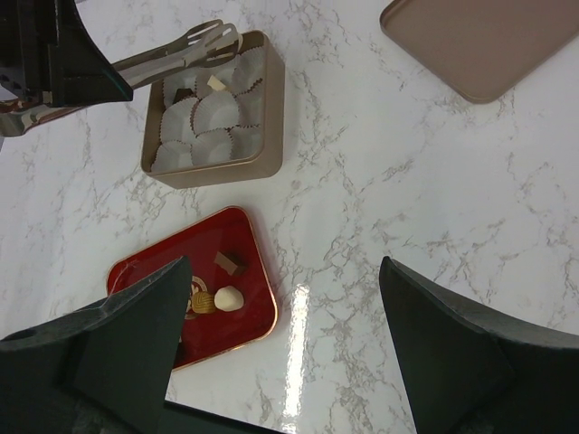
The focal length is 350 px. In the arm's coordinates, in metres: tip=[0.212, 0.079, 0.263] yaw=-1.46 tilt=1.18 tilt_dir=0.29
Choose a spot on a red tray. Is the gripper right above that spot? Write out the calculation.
Red tray: at (220, 332)
Spot straight below the gripper: (377, 299)
Gap right in the picture: about -0.191 m
Gap up in the picture: about -0.035 m
Picture right, in the arm's axes = (cos(yaw), sin(yaw)) = (cos(-1.46), sin(-1.46)) = (0.111, -0.994)
Picture up, in the arm's axes = (-sin(yaw), cos(yaw)) = (0.994, 0.111)
Move = gap right * picture right + gap up * picture up = -0.191 * (0.111, -0.994) + (-0.035) * (0.994, 0.111) = (-0.056, 0.186) m
Target = tip + move = (0.212, 0.079) + (-0.056, 0.186) = (0.156, 0.265) m
Distance to move = sqrt((-0.056)^2 + 0.186^2) = 0.194 m
Lined up (within 0.02 m)? 0.194 >= 0.02, so no
